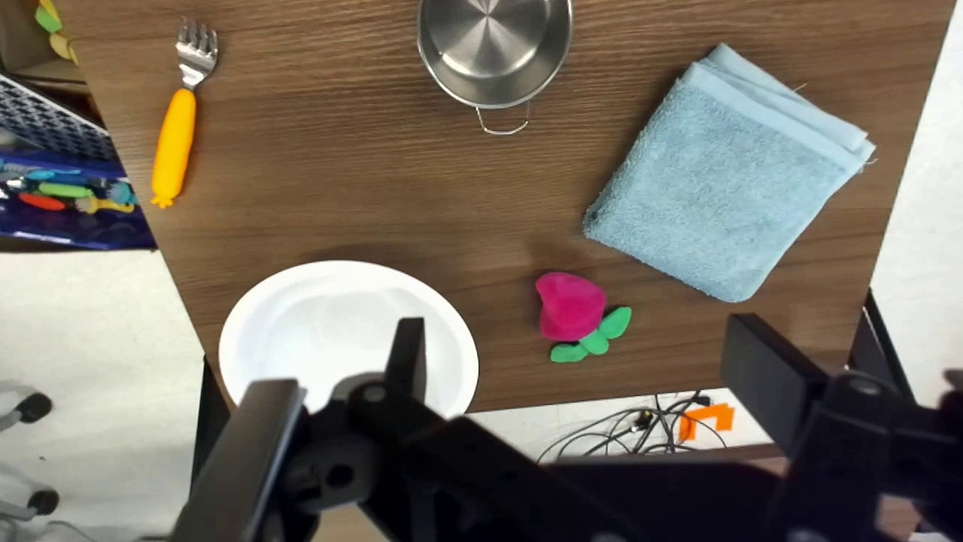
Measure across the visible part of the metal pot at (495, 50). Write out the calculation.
True size ~ 9.2 cm
Edges: (426, 67), (560, 67)
Size in the image = 560 - 426 = 134 px
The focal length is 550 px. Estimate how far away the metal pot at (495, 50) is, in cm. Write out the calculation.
Distance from the camera = focal length * true size / size in the image = 550 * 9.2 / 134 = 37.8 cm
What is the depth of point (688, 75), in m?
0.380
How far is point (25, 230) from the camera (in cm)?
91.0
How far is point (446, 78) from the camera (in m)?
0.387
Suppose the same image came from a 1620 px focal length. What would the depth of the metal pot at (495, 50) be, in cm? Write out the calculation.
Distance from the camera = focal length * true size / size in the image = 1620 * 9.2 / 134 = 111.2 cm
